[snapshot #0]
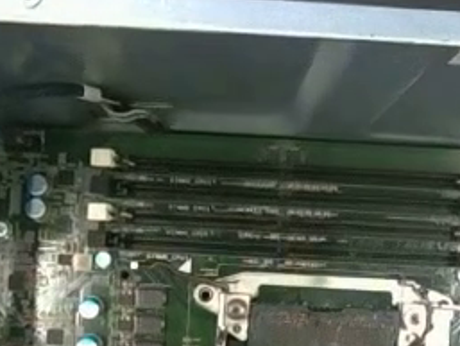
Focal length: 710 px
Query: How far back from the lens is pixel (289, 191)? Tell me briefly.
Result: The depth is 284 millimeters.
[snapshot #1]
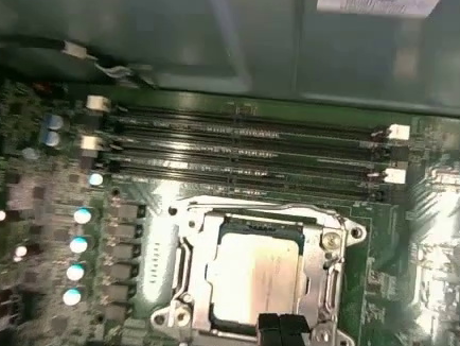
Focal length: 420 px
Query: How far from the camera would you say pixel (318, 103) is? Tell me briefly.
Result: 215 millimeters from the camera.
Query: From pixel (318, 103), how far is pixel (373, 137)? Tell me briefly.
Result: approx 33 millimeters
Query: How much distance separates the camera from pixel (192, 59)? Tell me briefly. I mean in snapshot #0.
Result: 197 millimeters.
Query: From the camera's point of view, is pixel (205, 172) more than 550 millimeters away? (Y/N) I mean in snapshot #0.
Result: N
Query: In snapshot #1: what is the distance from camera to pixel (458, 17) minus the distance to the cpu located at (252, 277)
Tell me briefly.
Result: Depth difference is -98 millimeters.
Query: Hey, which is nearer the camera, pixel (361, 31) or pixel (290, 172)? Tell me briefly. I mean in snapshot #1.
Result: Pixel (361, 31) is nearer.
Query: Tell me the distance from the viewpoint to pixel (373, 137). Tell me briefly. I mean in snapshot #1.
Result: That's 208 millimeters.
